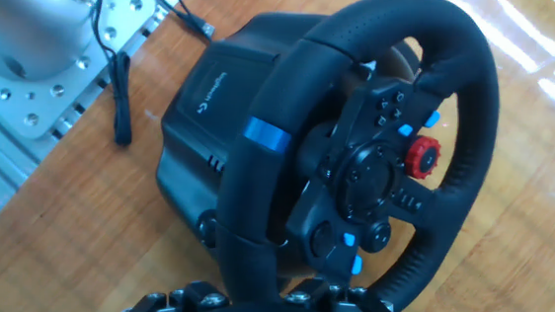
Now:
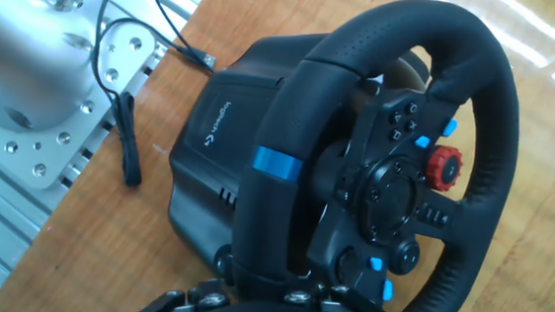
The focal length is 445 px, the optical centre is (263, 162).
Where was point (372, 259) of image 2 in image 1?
[346, 234]
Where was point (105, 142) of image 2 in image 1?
[98, 99]
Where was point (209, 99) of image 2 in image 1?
[206, 67]
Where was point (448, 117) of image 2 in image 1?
[432, 108]
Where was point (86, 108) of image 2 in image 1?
[82, 63]
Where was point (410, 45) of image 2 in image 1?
[403, 36]
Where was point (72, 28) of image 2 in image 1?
out of view
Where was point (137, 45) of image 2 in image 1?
[138, 6]
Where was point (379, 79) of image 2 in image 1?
[371, 65]
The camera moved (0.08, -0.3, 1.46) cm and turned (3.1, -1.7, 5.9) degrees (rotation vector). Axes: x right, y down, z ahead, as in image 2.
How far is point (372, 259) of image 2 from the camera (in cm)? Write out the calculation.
Match in image 1: (346, 234)
Lens distortion: small
Without the rotation = (346, 234) rotated by (-3.1, 1.7, -5.9) degrees = (369, 250)
Shift in y = 250 - 259 = -9 px, too small to triangulate
Depth by eye: about 32.6 cm
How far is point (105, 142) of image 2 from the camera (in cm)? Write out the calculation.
Match in image 1: (98, 99)
Lens distortion: small
Without the rotation = (98, 99) rotated by (-3.1, 1.7, -5.9) degrees = (109, 140)
Shift in x = 109 - 105 = 4 px, too small to triangulate
Depth by eye: about 51.8 cm
